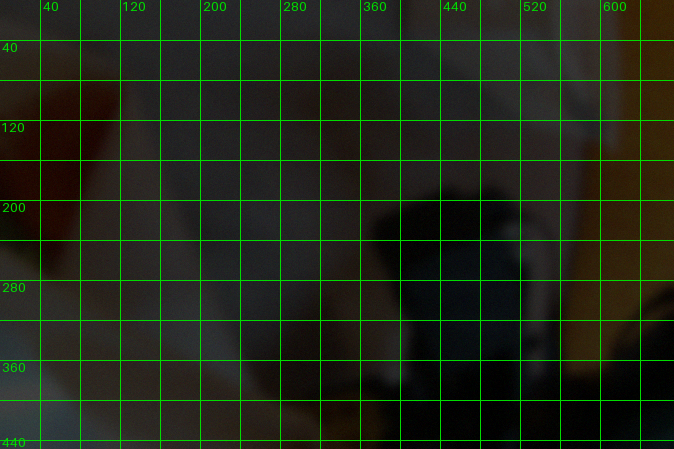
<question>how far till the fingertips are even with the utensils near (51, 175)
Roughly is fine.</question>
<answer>Roughly 33 millimeters.</answer>
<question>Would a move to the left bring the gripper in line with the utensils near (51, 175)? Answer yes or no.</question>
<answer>Yes.</answer>
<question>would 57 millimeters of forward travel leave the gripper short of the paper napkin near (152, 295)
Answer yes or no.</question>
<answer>No.</answer>
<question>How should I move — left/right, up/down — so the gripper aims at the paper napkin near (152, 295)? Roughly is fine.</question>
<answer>Left: 38 millimeters, then up: 15 millimeters.</answer>
